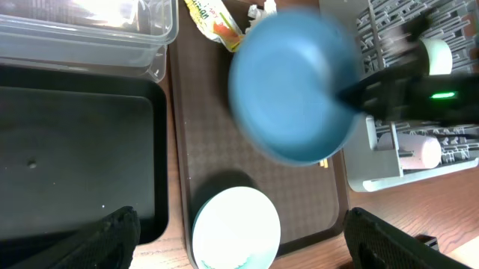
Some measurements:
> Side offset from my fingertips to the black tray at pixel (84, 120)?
From here, 18.3 cm left.
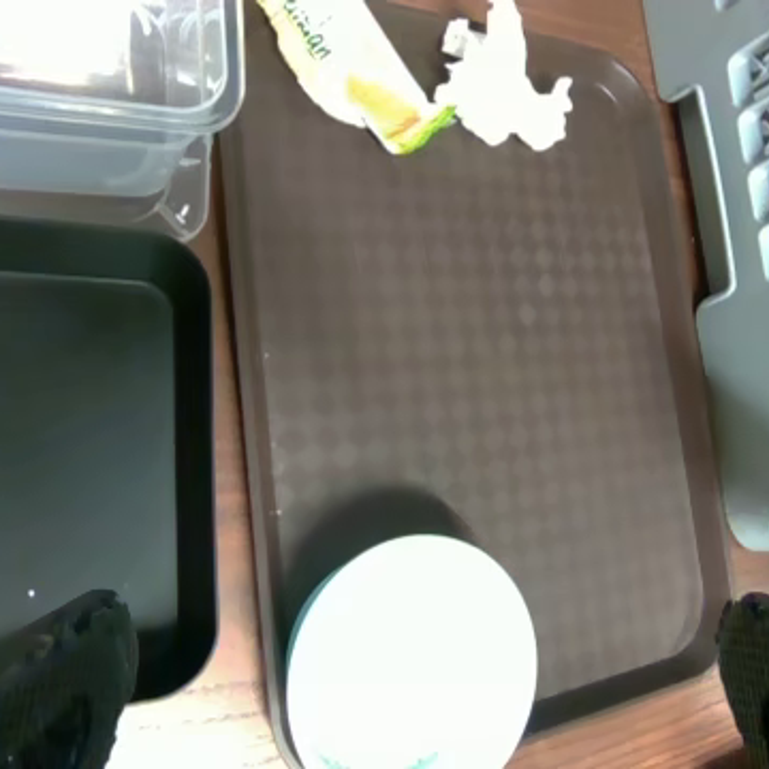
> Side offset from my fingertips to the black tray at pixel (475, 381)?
From here, 2.7 cm right.
